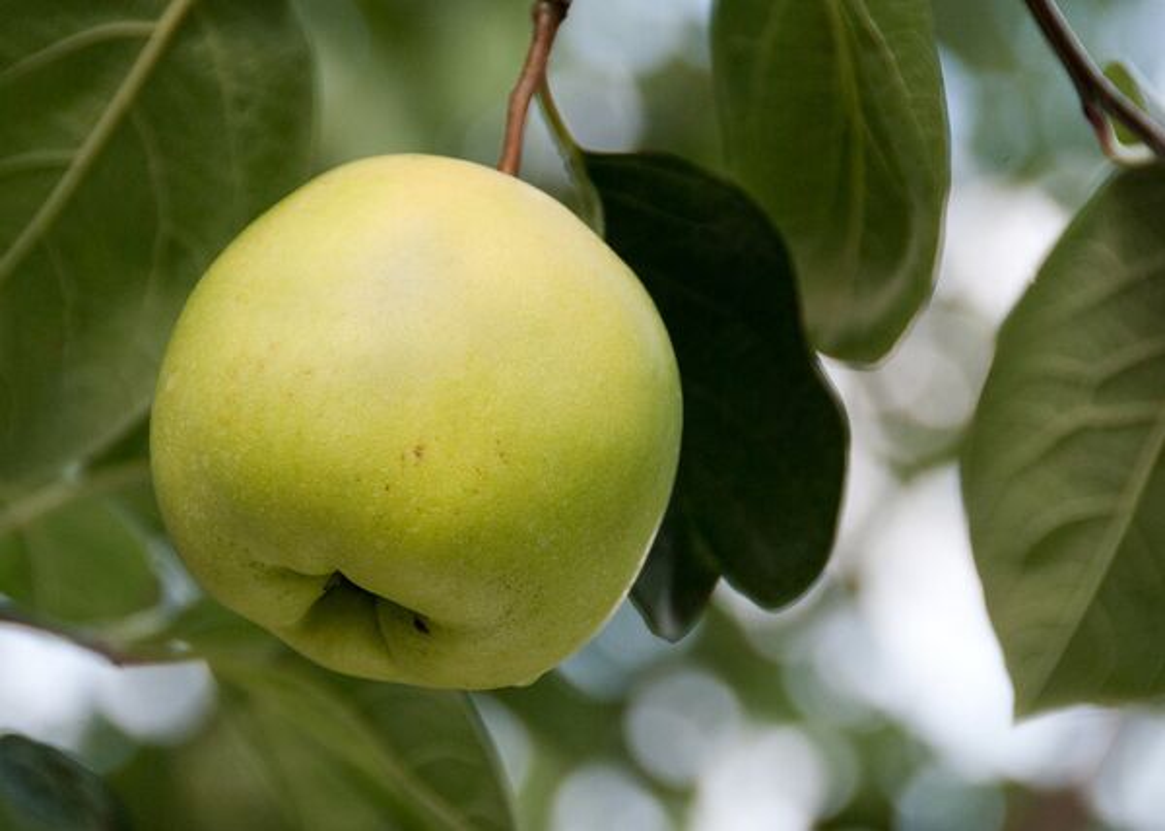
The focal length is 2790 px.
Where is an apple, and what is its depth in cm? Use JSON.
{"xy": [420, 424], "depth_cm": 36.8}
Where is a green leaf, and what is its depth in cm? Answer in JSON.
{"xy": [727, 391], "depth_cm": 46.6}
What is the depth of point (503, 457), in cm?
36.9
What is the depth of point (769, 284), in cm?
46.2
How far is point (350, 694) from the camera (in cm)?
50.0
